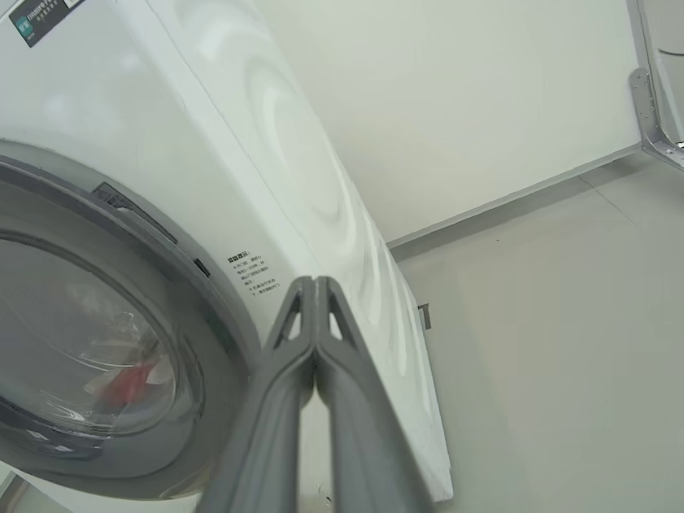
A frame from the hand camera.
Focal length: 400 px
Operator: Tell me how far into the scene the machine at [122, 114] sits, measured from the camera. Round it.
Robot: The camera is 28 centimetres from the machine at [122, 114].
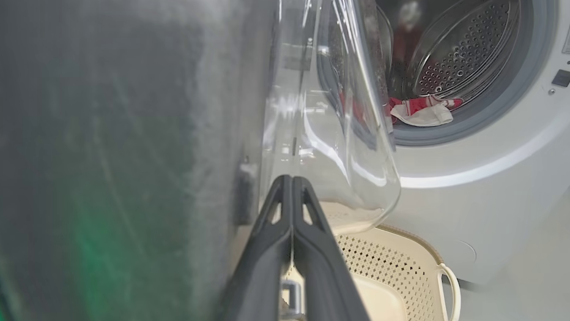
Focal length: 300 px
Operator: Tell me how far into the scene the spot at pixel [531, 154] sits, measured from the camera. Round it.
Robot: The camera is 44 centimetres from the spot at pixel [531, 154].
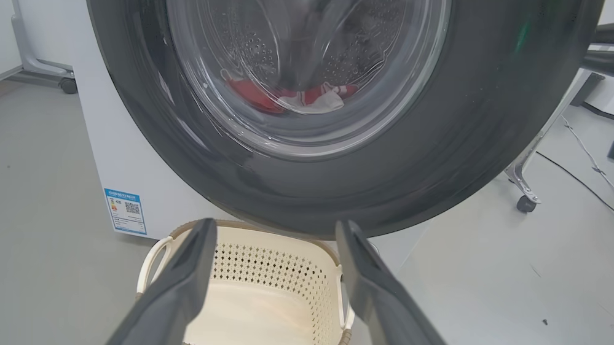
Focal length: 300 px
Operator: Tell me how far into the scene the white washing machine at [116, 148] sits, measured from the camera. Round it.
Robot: The camera is 47 centimetres from the white washing machine at [116, 148].
